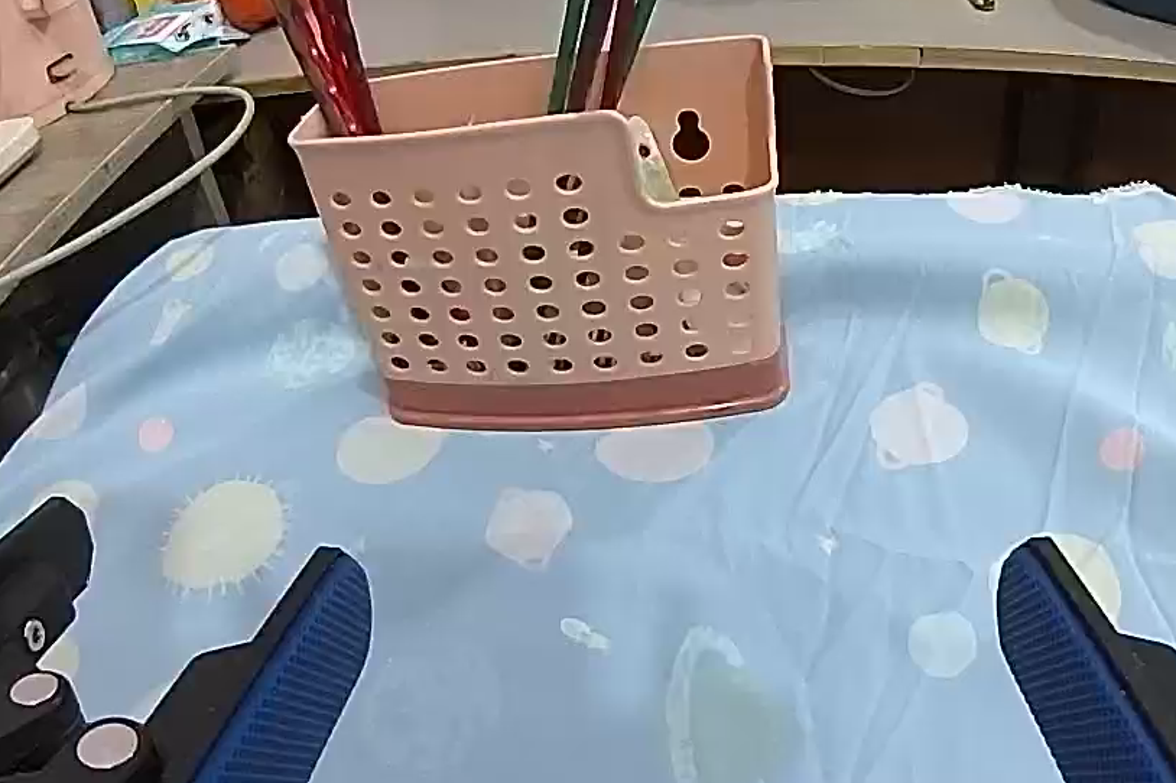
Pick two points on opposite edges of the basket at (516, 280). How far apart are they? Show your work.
True span: about 16.0 cm
Edge pixels: (525, 59), (565, 426)
Apparent span = sqrt((565 - 525)^2 + (426 - 59)^2) = 369 px
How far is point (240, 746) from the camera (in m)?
0.071
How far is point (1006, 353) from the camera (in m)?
0.394
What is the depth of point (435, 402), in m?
0.399
